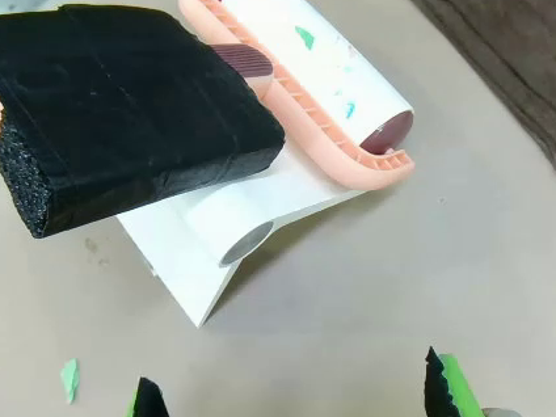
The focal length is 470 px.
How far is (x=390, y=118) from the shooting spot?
0.602 feet

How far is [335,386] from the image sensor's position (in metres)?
0.223

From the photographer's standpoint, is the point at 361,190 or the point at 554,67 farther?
the point at 554,67

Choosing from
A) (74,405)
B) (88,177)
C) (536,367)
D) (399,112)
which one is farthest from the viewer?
(74,405)

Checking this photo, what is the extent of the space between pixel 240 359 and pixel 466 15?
228 mm

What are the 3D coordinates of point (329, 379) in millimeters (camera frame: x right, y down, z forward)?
(26, 85, 224)

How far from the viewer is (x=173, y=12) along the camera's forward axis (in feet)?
0.919

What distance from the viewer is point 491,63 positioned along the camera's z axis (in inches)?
9.34

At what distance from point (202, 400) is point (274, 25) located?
0.186m

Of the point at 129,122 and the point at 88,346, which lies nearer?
the point at 129,122

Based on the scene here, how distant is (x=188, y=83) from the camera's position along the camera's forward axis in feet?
0.470

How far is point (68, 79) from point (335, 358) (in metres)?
0.176

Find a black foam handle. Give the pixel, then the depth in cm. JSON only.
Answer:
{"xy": [116, 108], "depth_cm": 12.0}

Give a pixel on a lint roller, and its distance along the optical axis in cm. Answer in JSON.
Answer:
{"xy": [306, 75], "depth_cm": 18.8}

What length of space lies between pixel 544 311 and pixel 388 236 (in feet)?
0.304

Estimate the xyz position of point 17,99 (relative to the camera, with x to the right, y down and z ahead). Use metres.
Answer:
(-0.064, -0.028, 0.104)

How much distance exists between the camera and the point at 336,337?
0.747 feet

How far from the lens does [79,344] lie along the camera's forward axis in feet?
0.807

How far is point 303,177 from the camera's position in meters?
0.175

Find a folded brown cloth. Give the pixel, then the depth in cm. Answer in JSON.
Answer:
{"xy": [555, 36], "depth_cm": 23.3}
